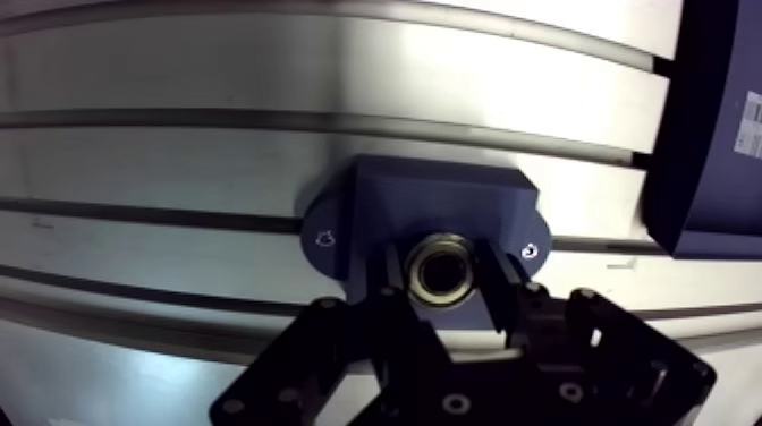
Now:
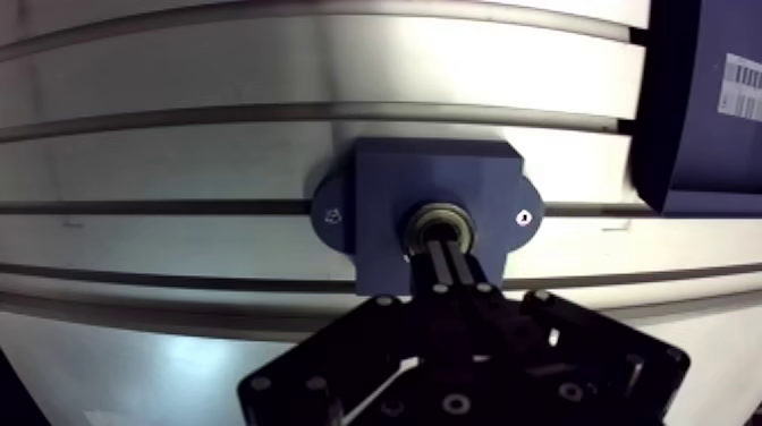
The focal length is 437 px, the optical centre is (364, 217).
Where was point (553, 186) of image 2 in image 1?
[561, 218]
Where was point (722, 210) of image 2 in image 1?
[730, 251]
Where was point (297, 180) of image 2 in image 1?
[289, 197]
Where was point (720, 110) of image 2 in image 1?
[736, 149]
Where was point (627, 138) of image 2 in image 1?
[642, 173]
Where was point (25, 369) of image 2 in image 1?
out of view
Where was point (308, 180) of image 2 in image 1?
[301, 197]
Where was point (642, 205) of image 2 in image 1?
[650, 243]
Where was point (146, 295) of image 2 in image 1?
[118, 306]
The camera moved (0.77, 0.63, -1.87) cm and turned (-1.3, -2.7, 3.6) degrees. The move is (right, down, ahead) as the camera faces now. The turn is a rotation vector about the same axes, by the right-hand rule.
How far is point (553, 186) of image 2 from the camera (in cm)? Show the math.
Match in image 1: (561, 218)
Lens distortion: too large to triangulate
Depth by eye: about 21.6 cm
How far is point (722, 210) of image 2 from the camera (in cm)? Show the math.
Match in image 1: (730, 251)
Lens distortion: too large to triangulate
Depth by eye: about 19.0 cm
